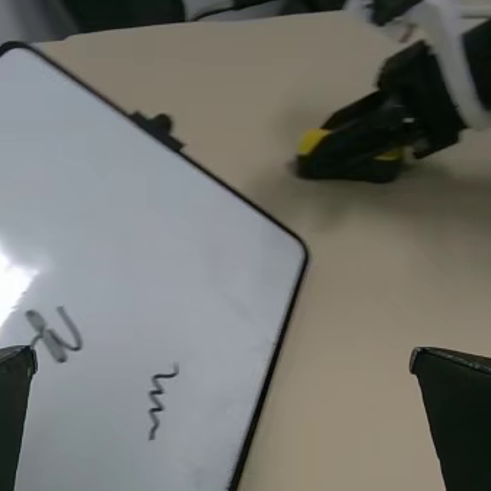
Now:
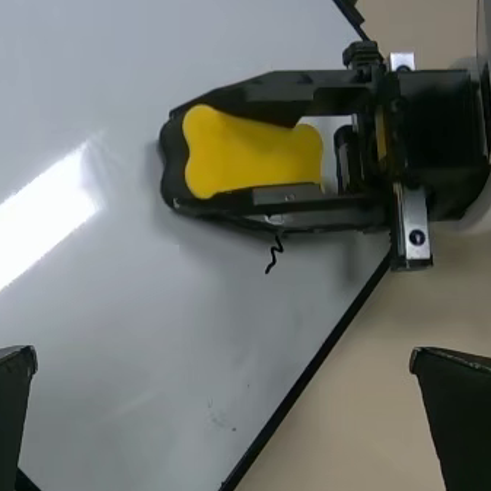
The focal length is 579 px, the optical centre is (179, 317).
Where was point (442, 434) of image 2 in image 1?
on the gripper
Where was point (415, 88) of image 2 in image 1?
moved
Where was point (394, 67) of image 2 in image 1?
moved
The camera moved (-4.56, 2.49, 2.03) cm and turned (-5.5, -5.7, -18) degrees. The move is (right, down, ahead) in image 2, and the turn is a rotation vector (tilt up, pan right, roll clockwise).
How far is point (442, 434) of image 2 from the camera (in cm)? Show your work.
Match in image 1: it moves with the camera, so can't triangulate
Depth by eye ≈ 9.6 cm
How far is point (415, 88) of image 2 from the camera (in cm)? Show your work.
Match in image 1: it moved, so can't triangulate
Depth by eye ≈ 18.1 cm
